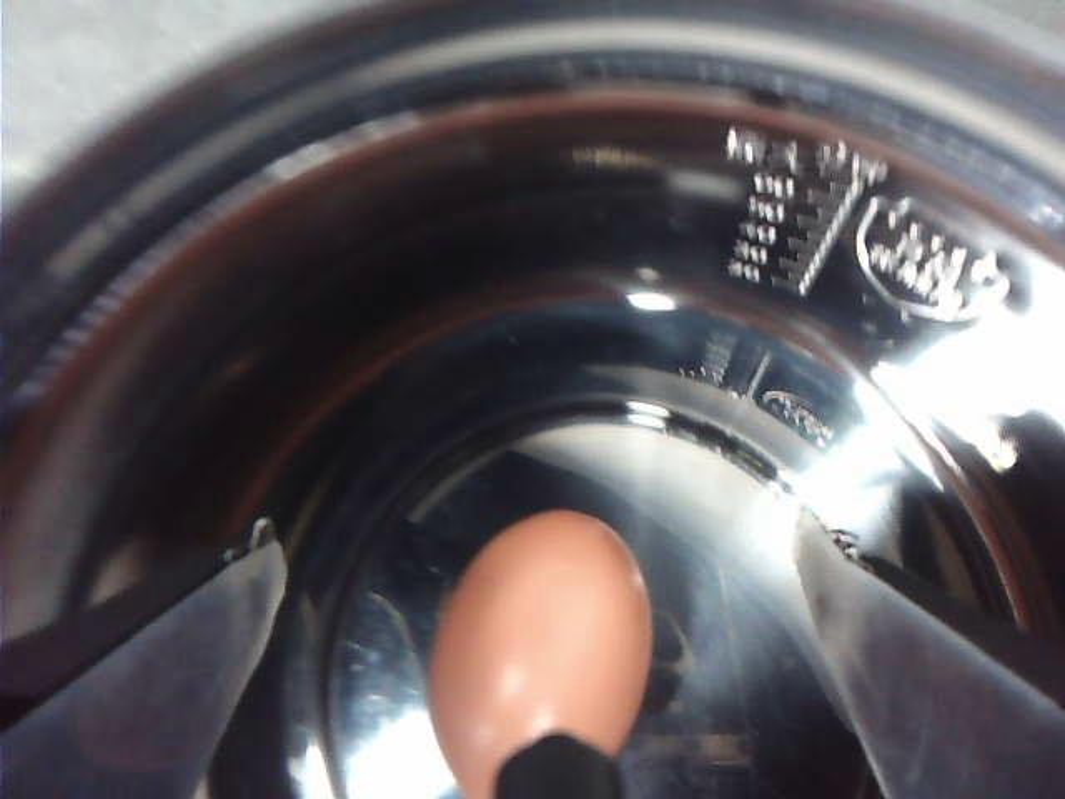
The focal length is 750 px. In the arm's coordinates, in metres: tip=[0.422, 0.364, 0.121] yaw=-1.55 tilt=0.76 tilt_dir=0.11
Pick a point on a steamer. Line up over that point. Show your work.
Steamer: at (718, 333)
Spot straight below the gripper: (548, 550)
Offset right in the picture: about 0.037 m
Offset up in the picture: about 0.051 m
Picture right, in the arm's axes = (cos(yaw), sin(yaw)) = (cos(-1.55), sin(-1.55)) = (0.021, -1.000)
Picture up, in the arm's axes = (-sin(yaw), cos(yaw)) = (1.000, 0.021)
Move = offset right * picture right + offset up * picture up = 0.037 * (0.021, -1.000) + 0.051 * (1.000, 0.021) = (0.052, -0.036) m
Goal = tip + move = (0.422, 0.364) + (0.052, -0.036) = (0.474, 0.328) m
Distance to move = sqrt(0.052^2 + (-0.036)^2) = 0.063 m
Lined up already (within 0.02 m)? 0.063 >= 0.02, so no
